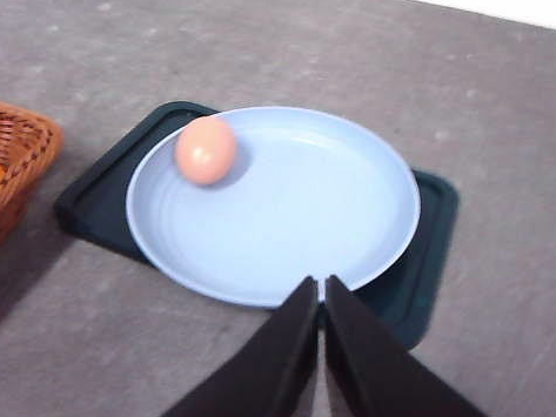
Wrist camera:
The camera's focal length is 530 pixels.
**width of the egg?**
44 millimeters

